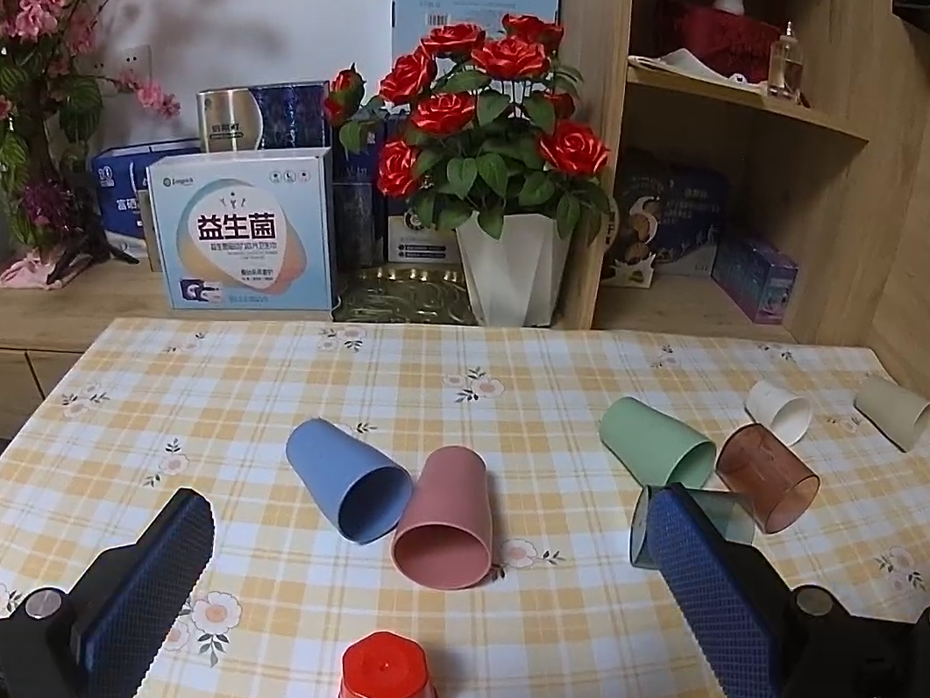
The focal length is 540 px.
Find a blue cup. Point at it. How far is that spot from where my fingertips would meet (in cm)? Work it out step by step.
Where the fingertips would meet: at (425, 475), depth ≈ 13.1 cm
Blue cup: at (369, 502), depth ≈ 43.4 cm
Ahead = object depth - fingertip depth = 43.4 - 13.1 = 30.3 cm
Right of the fingertips ≈ -4.8 cm
Down from the fingertips ≈ 10.5 cm
Total distance = √(ahead² + right² + down²) = √(30.3² + (-4.8)² + 10.5²) = 32.4 cm
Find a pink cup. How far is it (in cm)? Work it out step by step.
Position in the image: (442, 545)
Opposite edges: (401, 517), (491, 517)
Size in the image = 491 - 401 = 90 px
Real size ≈ 6.3 cm
Depth = focal length · real size / size in the image = 540 · 6.3 / 90 = 37.8 cm
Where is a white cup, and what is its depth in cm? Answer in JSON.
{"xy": [773, 407], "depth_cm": 48.9}
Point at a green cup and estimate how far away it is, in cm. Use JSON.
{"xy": [656, 446], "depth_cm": 43.1}
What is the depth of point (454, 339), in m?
0.685
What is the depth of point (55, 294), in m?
0.848
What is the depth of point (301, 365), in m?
0.626
